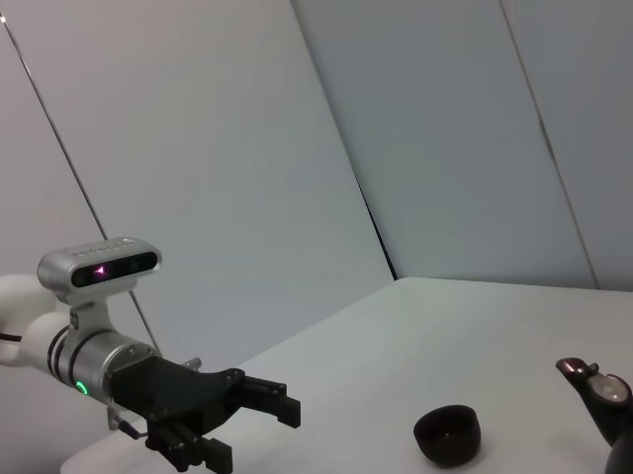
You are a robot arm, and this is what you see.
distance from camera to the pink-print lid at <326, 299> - No pink-print lid in view.
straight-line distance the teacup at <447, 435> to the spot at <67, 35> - 71.4 centimetres.
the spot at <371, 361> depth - 72.9 centimetres.
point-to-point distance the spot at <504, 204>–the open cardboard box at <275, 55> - Not in the image.
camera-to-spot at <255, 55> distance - 94.1 centimetres.
